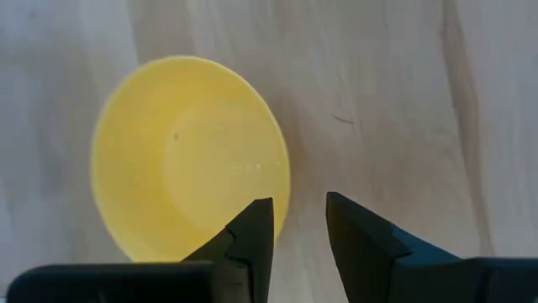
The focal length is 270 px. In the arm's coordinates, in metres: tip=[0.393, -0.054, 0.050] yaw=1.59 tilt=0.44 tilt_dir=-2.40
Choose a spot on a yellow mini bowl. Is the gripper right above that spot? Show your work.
Yellow mini bowl: at (189, 160)
Going straight down, the gripper lands at: (316, 184)
Offset right in the picture: about -0.086 m
Offset up in the picture: about 0.013 m
Picture right, in the arm's axes = (cos(yaw), sin(yaw)) = (cos(1.59), sin(1.59)) = (-0.019, 1.000)
Picture up, in the arm's axes = (-sin(yaw), cos(yaw)) = (-1.000, -0.019)
Move = offset right * picture right + offset up * picture up = -0.086 * (-0.019, 1.000) + 0.013 * (-1.000, -0.019) = (-0.011, -0.086) m
New position = tip + move = (0.393, -0.054) + (-0.011, -0.086) = (0.382, -0.140) m
Length of the move = sqrt((-0.011)^2 + (-0.086)^2) = 0.087 m
Lined up (within 0.02 m)? 0.087 >= 0.02, so no
